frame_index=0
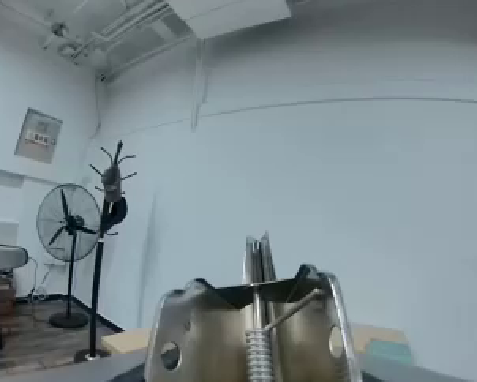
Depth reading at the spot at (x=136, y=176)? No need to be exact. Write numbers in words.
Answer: two hundred thirty-eight centimetres
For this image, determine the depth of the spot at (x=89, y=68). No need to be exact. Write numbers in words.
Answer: two hundred ninety-five centimetres
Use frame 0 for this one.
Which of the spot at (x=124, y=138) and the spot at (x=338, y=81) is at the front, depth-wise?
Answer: the spot at (x=338, y=81)
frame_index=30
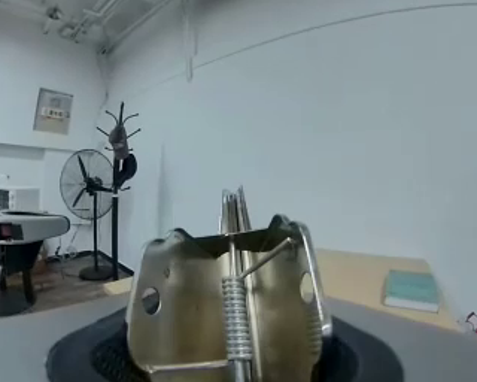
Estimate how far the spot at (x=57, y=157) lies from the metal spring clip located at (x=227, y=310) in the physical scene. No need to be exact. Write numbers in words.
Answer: three hundred forty-one centimetres
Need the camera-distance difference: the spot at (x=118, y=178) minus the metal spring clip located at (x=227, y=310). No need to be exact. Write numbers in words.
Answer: one hundred sixty centimetres
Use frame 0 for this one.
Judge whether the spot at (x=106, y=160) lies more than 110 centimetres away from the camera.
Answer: yes
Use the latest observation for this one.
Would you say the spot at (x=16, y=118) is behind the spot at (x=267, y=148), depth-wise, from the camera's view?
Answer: yes
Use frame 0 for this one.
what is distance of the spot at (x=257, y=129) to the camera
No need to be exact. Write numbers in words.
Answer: one hundred eighty centimetres
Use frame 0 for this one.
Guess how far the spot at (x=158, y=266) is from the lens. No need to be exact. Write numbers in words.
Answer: one hundred ninety-five centimetres
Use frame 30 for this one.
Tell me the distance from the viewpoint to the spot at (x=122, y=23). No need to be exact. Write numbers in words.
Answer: two hundred thirty-four centimetres
